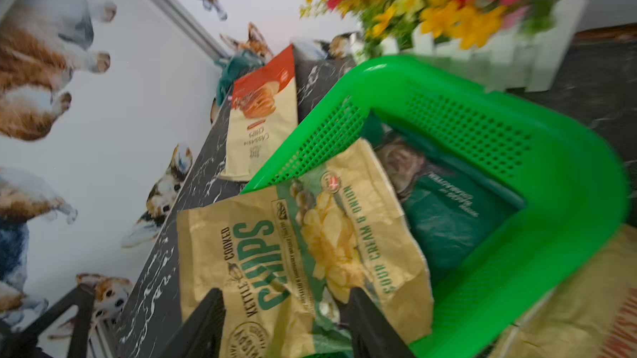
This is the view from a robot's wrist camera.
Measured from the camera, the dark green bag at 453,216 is 264 millimeters away.
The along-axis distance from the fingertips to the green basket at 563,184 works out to 102 millimeters.
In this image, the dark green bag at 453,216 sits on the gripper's right.
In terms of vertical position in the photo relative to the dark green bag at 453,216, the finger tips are further down.
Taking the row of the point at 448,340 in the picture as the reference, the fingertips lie above it.
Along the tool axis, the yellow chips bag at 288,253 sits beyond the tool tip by 137 millimeters.
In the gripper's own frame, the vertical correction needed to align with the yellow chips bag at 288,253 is 119 millimeters down.
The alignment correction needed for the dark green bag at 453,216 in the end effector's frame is 183 millimeters right and 79 millimeters down.
